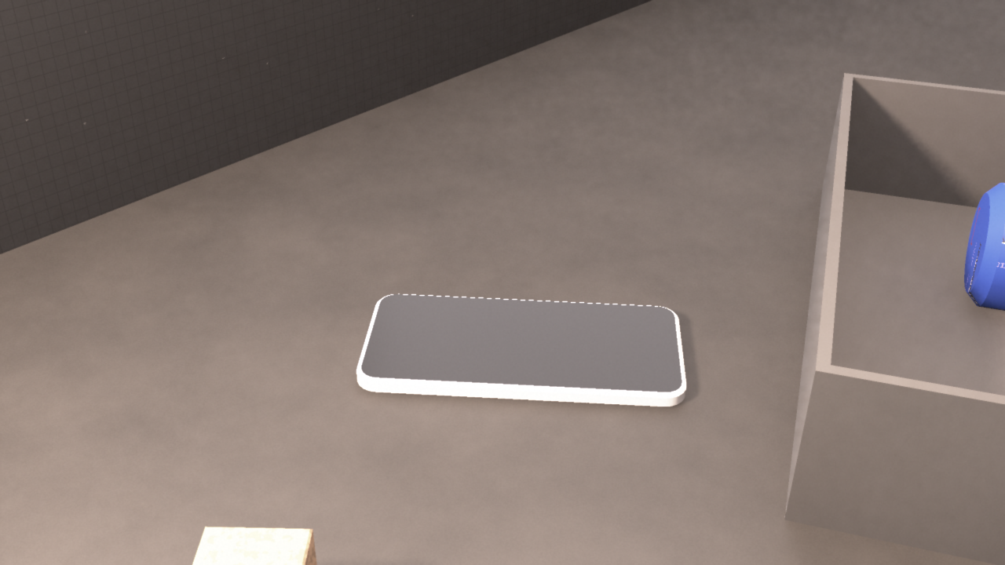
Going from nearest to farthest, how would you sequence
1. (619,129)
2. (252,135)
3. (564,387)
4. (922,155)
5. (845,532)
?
(845,532) < (564,387) < (922,155) < (619,129) < (252,135)

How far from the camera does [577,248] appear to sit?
0.613 m

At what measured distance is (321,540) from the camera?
0.425m

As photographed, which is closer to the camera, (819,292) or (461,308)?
(819,292)

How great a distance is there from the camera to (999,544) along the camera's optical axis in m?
0.413

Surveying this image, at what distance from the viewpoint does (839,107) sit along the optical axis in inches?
24.19

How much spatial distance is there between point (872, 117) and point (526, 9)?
0.471m

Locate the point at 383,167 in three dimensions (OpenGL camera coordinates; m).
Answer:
(-0.076, 0.073, -0.695)

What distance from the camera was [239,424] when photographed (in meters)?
0.482

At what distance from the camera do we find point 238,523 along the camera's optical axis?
432 millimetres

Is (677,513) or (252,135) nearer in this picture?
(677,513)

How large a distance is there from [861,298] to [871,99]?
137mm

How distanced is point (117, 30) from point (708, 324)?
0.448 m

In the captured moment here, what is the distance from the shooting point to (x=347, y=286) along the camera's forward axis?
0.578 meters

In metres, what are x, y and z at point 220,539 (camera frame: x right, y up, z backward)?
(-0.094, -0.086, -0.364)

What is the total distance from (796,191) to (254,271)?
0.330 meters

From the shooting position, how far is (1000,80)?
32.62 inches
